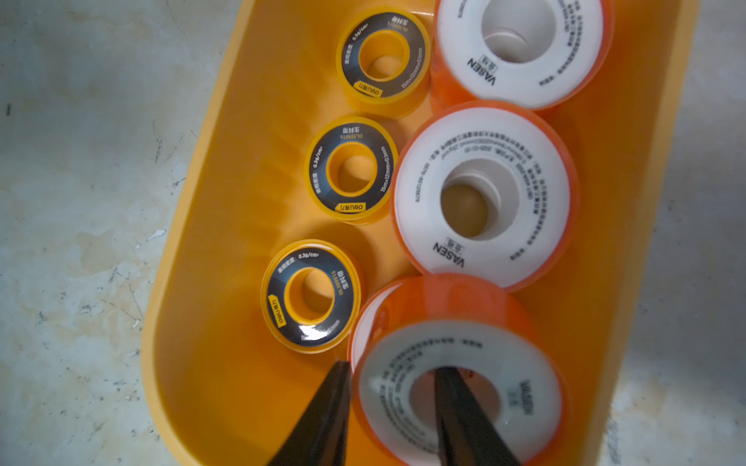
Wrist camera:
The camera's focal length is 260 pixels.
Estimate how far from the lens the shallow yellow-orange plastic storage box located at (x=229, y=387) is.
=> 11.5 centimeters
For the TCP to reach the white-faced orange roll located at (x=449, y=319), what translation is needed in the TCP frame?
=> 1.9 centimeters to the right, 3.3 centimeters up and 0.7 centimeters back
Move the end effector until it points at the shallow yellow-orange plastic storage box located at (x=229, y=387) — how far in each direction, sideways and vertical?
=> 6.8 centimeters to the left and 2.3 centimeters down
